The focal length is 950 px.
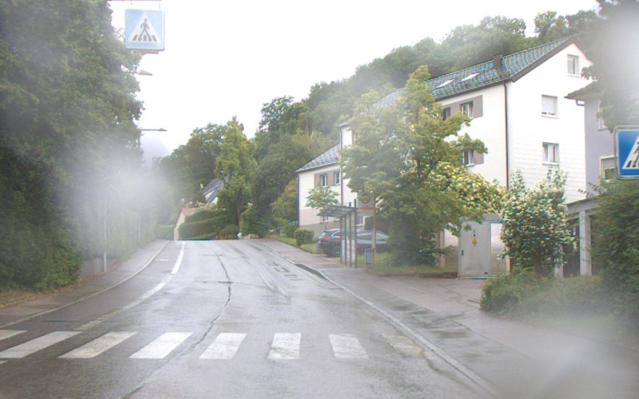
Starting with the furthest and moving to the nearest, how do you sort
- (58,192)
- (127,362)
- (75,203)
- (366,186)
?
(366,186) > (75,203) > (58,192) > (127,362)

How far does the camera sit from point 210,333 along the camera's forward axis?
55.5ft

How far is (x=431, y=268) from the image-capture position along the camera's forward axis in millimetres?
38999

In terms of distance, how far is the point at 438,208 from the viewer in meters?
38.9

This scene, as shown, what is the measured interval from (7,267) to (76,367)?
12.4m

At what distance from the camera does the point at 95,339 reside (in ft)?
51.7

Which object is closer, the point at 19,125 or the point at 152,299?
the point at 19,125

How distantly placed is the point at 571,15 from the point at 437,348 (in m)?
5.13

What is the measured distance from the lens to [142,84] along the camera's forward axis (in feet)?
141

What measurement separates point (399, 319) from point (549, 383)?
381 inches

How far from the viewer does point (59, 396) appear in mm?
9848

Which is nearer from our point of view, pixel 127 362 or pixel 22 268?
pixel 127 362

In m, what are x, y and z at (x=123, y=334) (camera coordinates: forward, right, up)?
(16.44, -3.39, -2.24)

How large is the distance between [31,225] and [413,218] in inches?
766

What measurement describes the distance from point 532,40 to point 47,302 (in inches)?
613

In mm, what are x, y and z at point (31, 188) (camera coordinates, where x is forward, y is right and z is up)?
(25986, -7770, 276)

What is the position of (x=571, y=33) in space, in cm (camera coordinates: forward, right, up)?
(1253, 334, 209)

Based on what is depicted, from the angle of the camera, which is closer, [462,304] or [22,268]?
[462,304]

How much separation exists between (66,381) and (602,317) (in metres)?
9.05

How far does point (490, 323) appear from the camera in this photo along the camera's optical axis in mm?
18054

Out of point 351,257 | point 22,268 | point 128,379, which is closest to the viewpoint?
point 128,379

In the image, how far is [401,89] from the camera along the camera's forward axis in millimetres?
40961

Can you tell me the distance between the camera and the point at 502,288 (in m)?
20.5
